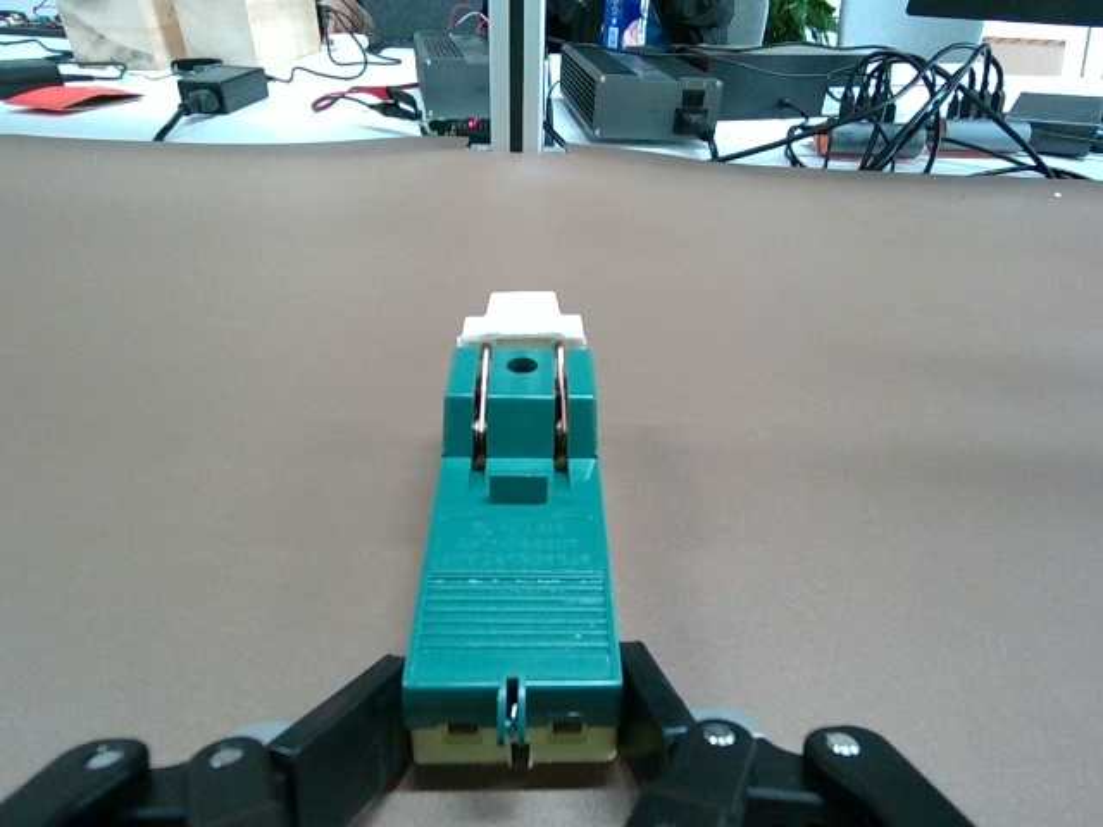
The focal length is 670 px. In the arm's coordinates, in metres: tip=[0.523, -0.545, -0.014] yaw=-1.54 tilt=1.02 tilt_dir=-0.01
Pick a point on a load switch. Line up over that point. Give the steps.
Load switch: pixel (519, 552)
Where the gripper would land: (514, 673)
Offset right in the picture ~ 0.000 m
Offset up in the picture ~ 0.009 m
Picture right, in the arm's axes = (cos(yaw), sin(yaw)) = (cos(-1.54), sin(-1.54)) = (0.031, -1.000)
Picture up, in the arm's axes = (-sin(yaw), cos(yaw)) = (1.000, 0.031)
Move = offset right * picture right + offset up * picture up = 0.000 * (0.031, -1.000) + 0.009 * (1.000, 0.031) = (0.009, 0.000) m
Target = tip + move = (0.523, -0.545) + (0.009, 0.000) = (0.532, -0.545) m
Distance to move = sqrt(0.009**2 + 0.000**2) = 0.009 m
Already lined up (within 0.02 m)? 0.009 < 0.02, so yes
